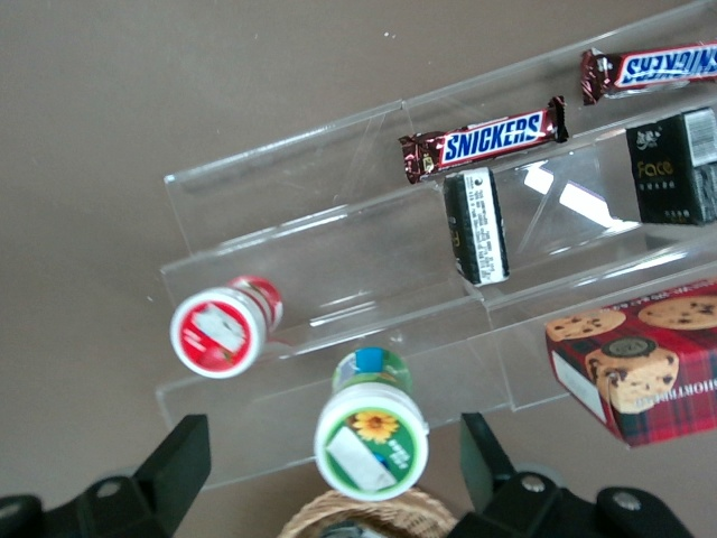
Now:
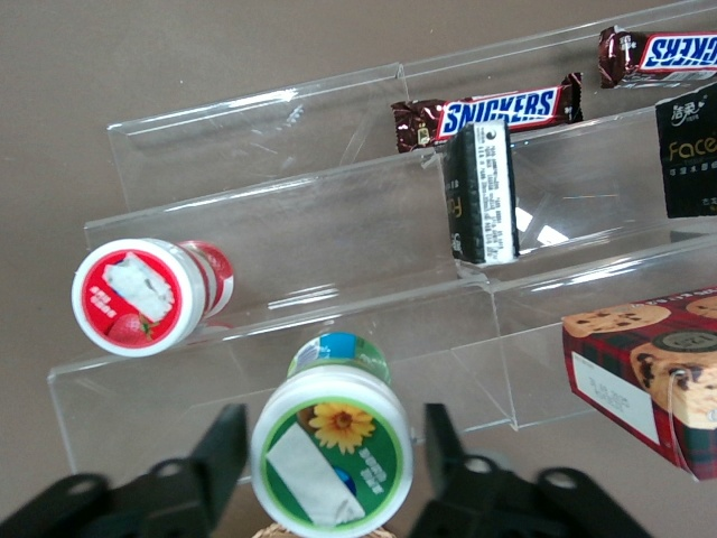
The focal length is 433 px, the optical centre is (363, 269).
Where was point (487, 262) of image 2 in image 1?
[483, 283]
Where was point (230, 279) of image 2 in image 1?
[279, 303]
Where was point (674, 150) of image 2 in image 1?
[642, 169]
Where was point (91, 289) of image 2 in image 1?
[184, 331]
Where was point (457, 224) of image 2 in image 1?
[457, 251]
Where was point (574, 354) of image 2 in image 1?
[553, 353]
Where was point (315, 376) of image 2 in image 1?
[354, 393]
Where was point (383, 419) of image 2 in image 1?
[403, 420]
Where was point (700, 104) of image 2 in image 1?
[657, 134]
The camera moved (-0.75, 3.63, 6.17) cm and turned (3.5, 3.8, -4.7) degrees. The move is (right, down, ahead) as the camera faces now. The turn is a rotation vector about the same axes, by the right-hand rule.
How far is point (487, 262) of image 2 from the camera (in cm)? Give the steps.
In image 1: (483, 283)
Lens distortion: small
With the camera's turn undone = (483, 283) rotated by (-3.5, -3.8, 4.7) degrees = (450, 318)
Parallax in y = 318 − 262 = 56 px
Pixels from centre = 318 − 269 = 49 px
Depth = (focal length × move down − pixels from centre × move ahead) ÷ parallax = (433 × 3.63 − 49 × 6.17) ÷ 56 = (1571.79 − 302.33) ÷ 56 = 1269.46 ÷ 56 = 22.7 cm
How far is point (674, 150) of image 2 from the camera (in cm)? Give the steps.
In image 1: (642, 169)
Lens distortion: small
With the camera's turn undone = (642, 169) rotated by (-3.5, -3.8, 4.7) degrees = (606, 221)
Parallax in y = 221 − 150 = 71 px
Pixels from centre = 221 − 269 = -48 px
Depth = (focal length × move down − pixels from centre × move ahead) ÷ parallax = (433 × 3.63 − (-48) × 6.17) ÷ 71 = (1571.79 − (-296.16)) ÷ 71 = 1867.95 ÷ 71 = 26.3 cm
